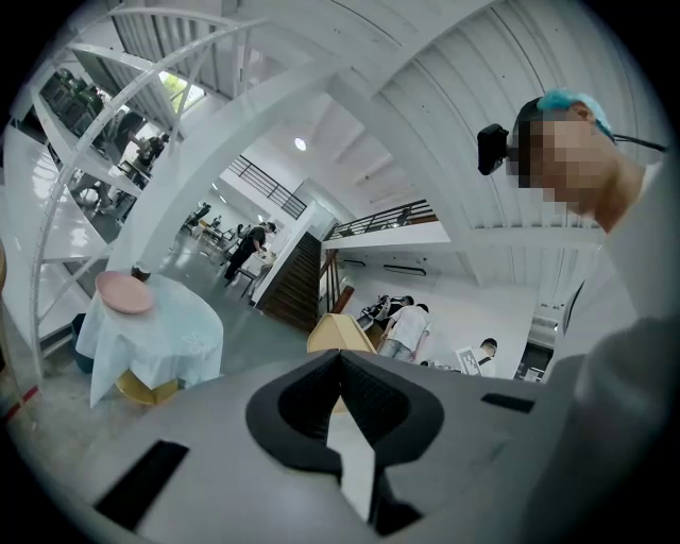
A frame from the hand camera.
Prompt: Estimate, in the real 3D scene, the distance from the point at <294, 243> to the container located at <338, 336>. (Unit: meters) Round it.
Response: ~2.7 metres

